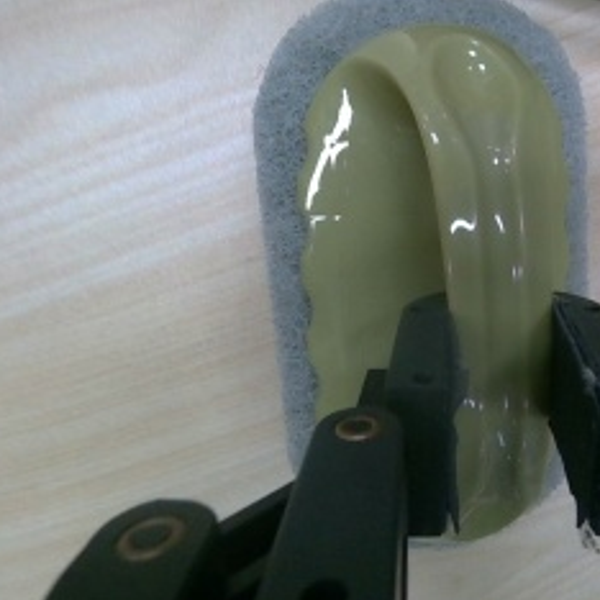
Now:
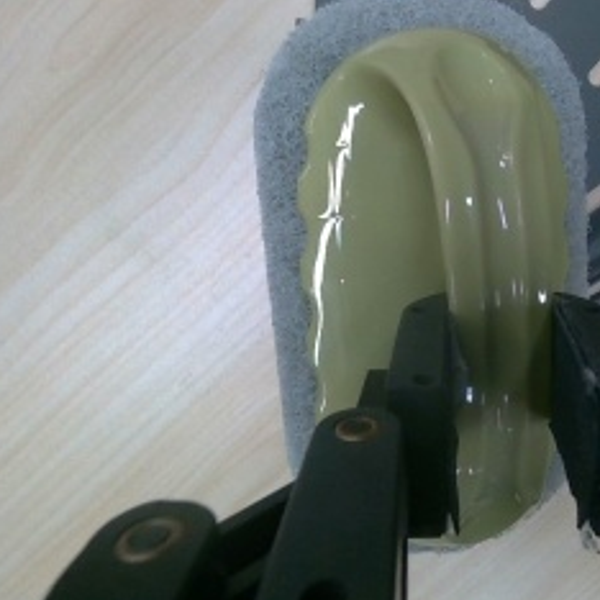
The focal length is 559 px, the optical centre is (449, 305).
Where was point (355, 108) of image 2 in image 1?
moved
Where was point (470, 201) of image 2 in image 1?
moved
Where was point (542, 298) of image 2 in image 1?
moved
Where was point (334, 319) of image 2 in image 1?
moved
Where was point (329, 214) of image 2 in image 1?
moved
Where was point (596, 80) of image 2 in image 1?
out of view
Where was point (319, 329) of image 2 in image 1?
moved
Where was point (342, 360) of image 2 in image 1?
moved
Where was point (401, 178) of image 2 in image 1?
moved
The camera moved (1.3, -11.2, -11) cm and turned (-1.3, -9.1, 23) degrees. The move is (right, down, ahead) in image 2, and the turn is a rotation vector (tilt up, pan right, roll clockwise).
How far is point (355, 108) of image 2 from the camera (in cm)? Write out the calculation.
Match in image 1: it moved, so can't triangulate
Estimated depth ≈ 10.2 cm
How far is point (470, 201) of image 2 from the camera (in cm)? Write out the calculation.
Match in image 1: it moved, so can't triangulate
Estimated depth ≈ 9.3 cm
